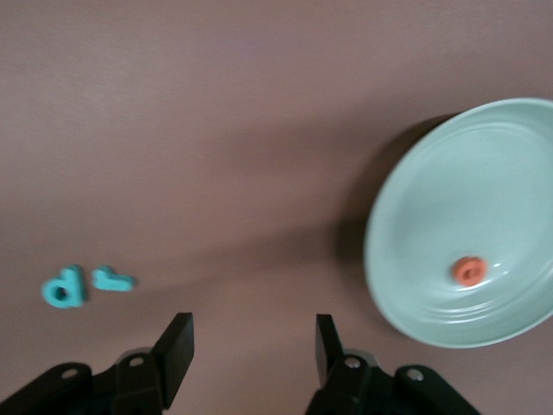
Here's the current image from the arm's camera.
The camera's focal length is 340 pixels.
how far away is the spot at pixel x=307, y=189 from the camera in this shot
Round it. 25 cm
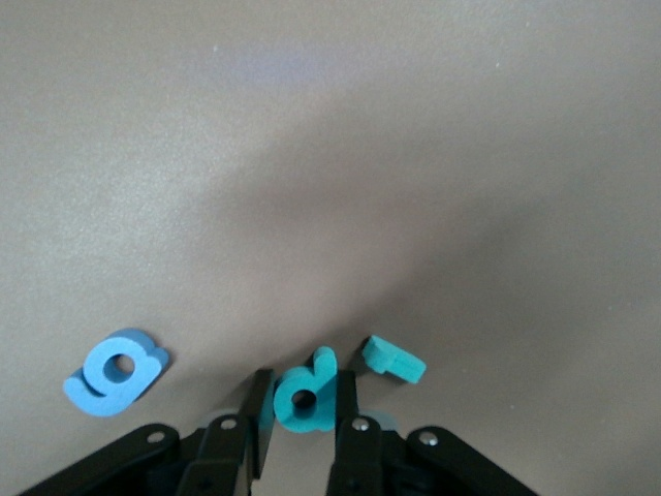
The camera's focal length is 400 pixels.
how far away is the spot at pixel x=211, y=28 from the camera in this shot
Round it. 14 cm
